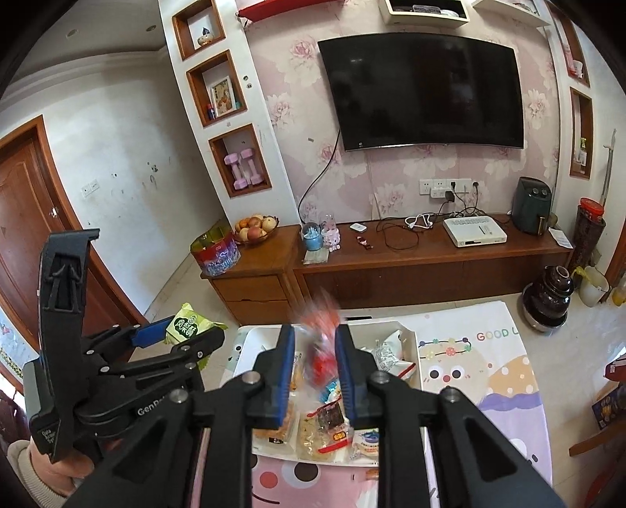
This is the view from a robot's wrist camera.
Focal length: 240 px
<question>What depth does the camera see the surface at (188, 323) at, in feet?</question>
<answer>0.6ft</answer>
<question>What depth does the camera see the surface at (389, 110) at, in feet?</question>
<answer>3.1ft</answer>
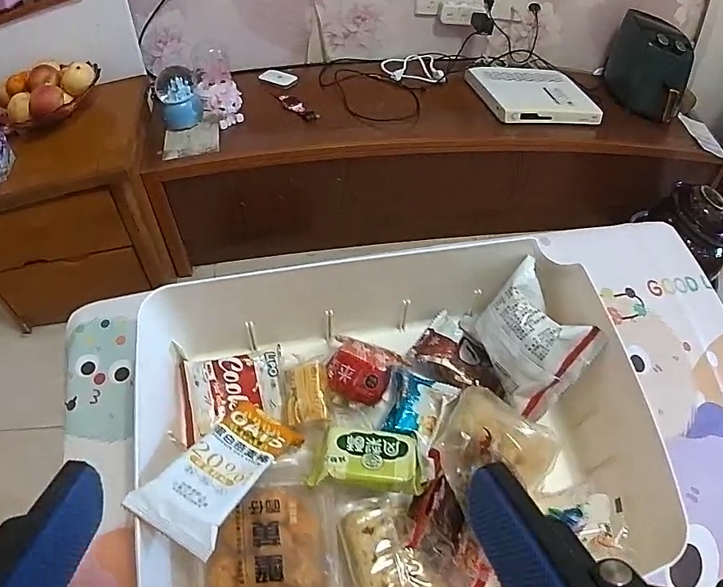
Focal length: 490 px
<question>What depth does the camera see the surface at (93, 388) at, in feet?</question>
<answer>1.1ft</answer>
<question>What depth does the camera see the surface at (45, 311) at, in feet?</question>
<answer>3.5ft</answer>
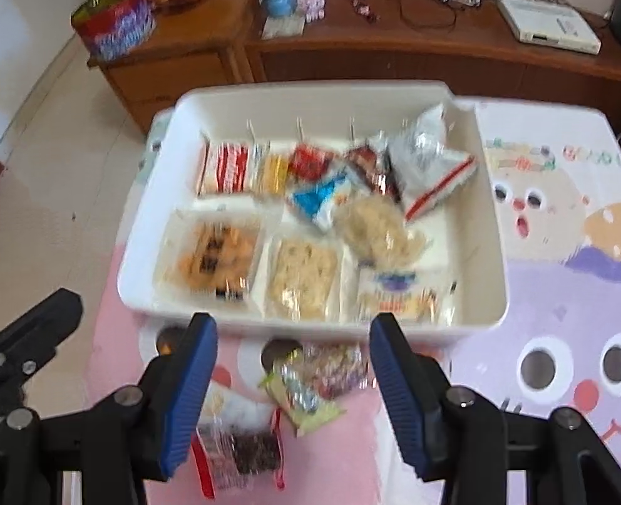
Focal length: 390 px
<question>What depth does the camera see the surface at (38, 160) at, in feet?</question>
<answer>4.8ft</answer>
<question>What depth does the camera see the surface at (521, 225) at, in feet?</question>
<answer>1.2ft</answer>
